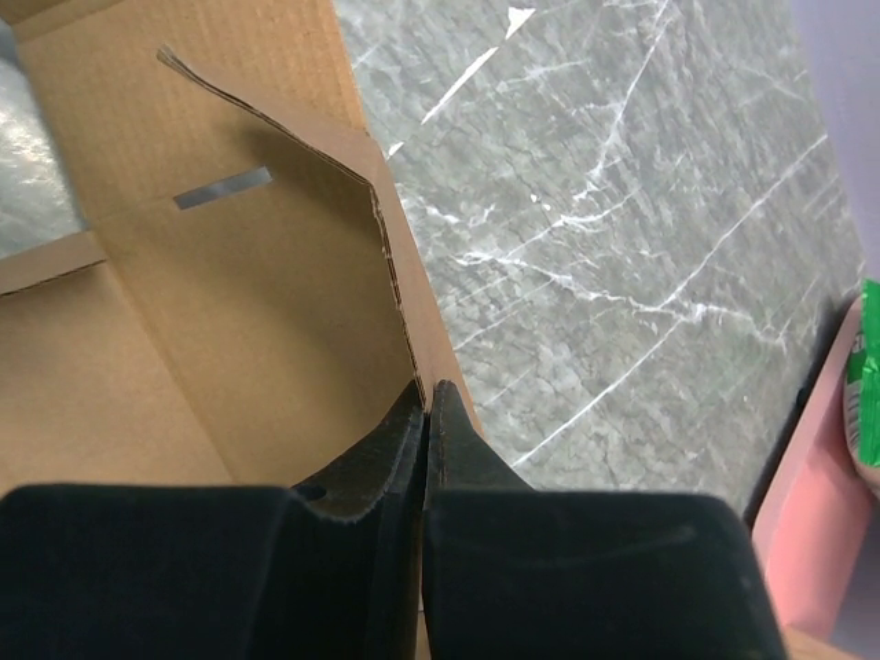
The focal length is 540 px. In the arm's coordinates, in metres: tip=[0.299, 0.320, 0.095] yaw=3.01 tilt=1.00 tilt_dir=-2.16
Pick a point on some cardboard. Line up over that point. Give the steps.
Cardboard: at (249, 329)
Going straight down, the gripper lands at: (377, 382)
Gap right in the image ≈ -0.034 m
Gap up in the image ≈ 0.017 m
Image right, in the arm's axes = (cos(yaw), sin(yaw)) = (cos(3.01), sin(3.01)) = (-0.991, 0.131)
Image up, in the arm's axes = (-sin(yaw), cos(yaw)) = (-0.131, -0.991)
Move = gap right * image right + gap up * image up = -0.034 * (-0.991, 0.131) + 0.017 * (-0.131, -0.991) = (0.031, -0.021) m
New position = tip + move = (0.299, 0.320) + (0.031, -0.021) = (0.330, 0.299) m
Length of the move = sqrt(0.031^2 + (-0.021)^2) = 0.037 m
Lined up before the move (within 0.02 m)? 0.037 >= 0.02, so no
